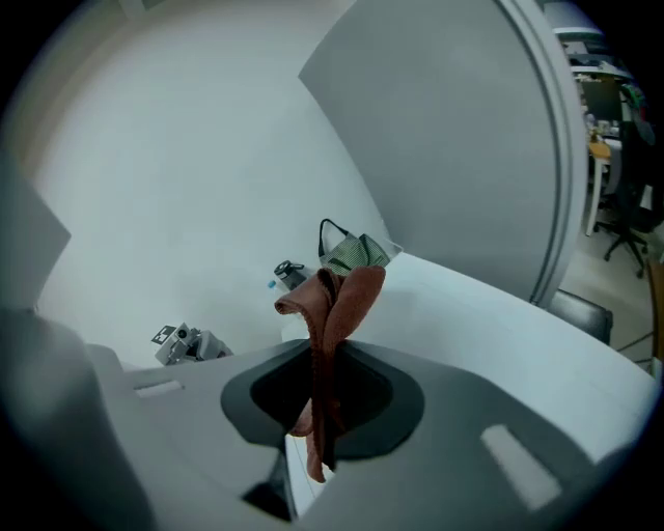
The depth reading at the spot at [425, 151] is 29 cm.
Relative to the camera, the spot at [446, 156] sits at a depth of 26 cm.
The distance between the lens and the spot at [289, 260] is 60 cm.
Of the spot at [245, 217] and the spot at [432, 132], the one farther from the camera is the spot at [245, 217].
